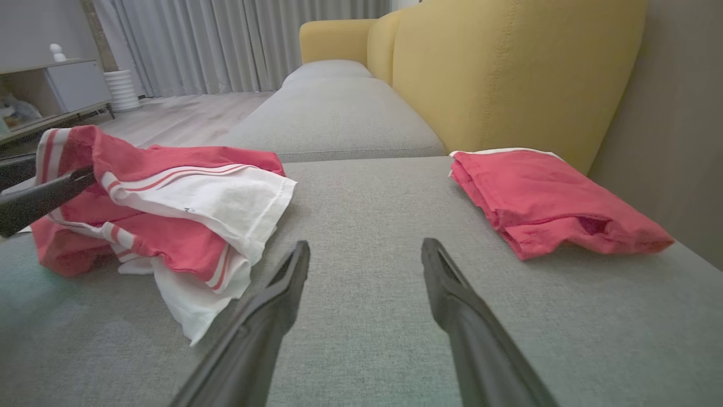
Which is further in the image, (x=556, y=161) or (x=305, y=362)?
(x=556, y=161)

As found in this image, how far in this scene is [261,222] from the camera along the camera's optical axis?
0.25 meters

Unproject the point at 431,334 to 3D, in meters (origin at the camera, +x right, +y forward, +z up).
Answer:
(0.047, 0.187, -0.073)

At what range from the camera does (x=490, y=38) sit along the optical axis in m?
0.51

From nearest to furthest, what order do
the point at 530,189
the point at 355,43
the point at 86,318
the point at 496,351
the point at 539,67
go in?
the point at 496,351 → the point at 86,318 → the point at 530,189 → the point at 539,67 → the point at 355,43

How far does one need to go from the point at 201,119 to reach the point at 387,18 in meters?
1.64

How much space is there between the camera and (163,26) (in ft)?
9.45

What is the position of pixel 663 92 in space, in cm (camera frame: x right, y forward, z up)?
(55.8, 48.2, 24.8)

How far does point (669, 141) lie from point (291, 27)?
350.0 centimetres

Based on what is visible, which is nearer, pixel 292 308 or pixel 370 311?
pixel 292 308

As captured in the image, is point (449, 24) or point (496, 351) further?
point (449, 24)

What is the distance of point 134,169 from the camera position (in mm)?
231

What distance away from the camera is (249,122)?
2.424 feet

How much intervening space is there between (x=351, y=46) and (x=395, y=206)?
2.62 m

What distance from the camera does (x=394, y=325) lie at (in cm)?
19.2

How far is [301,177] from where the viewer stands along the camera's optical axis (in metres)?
0.38

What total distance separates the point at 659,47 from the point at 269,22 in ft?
11.41

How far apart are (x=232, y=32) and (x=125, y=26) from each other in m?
1.15

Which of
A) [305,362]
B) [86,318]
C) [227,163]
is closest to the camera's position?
[305,362]

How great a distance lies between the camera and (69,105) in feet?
6.42

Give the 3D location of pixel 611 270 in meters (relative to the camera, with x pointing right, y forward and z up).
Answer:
(0.216, 0.234, -0.038)

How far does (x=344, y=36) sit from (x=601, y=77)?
2.40 metres

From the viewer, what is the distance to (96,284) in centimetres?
21.8
